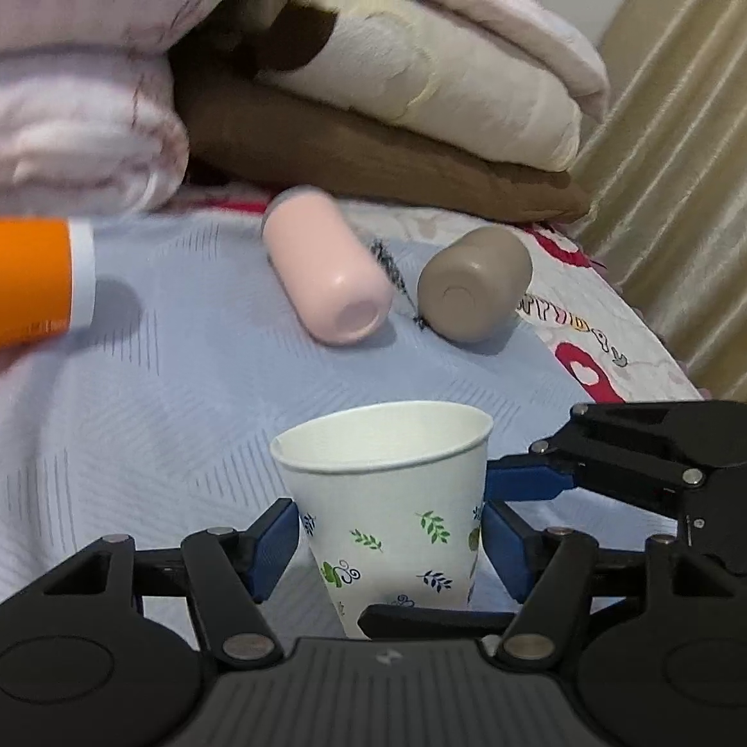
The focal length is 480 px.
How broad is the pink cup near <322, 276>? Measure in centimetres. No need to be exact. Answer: About 6 centimetres
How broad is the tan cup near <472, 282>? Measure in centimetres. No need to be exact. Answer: About 8 centimetres
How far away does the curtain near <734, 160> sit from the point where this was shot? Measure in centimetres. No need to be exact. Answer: About 75 centimetres
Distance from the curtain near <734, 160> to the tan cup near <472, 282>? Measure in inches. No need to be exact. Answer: About 37 inches
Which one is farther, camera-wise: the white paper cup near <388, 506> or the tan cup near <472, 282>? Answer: The tan cup
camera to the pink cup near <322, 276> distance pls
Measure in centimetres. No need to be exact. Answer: About 28 centimetres
